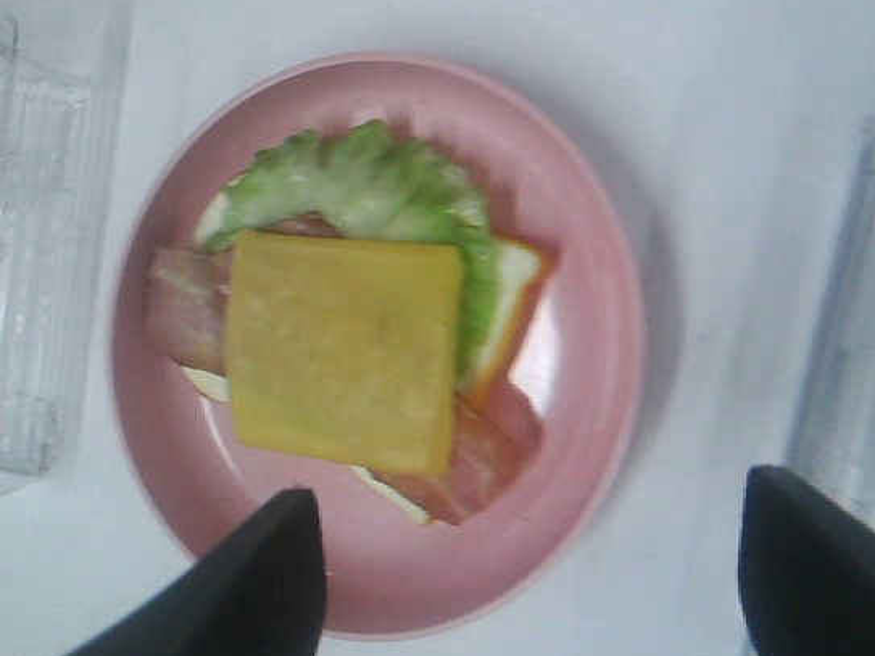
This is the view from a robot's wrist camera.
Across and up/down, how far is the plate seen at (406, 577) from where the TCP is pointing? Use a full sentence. For a straight-on approach to the plate, shift the end effector 0.038 meters left and 0.126 meters down.
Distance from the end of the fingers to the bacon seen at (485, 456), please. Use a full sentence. The bacon seen at (485, 456) lies roughly 0.156 meters from the fingertips.
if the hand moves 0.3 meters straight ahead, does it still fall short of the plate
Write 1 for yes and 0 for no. 0
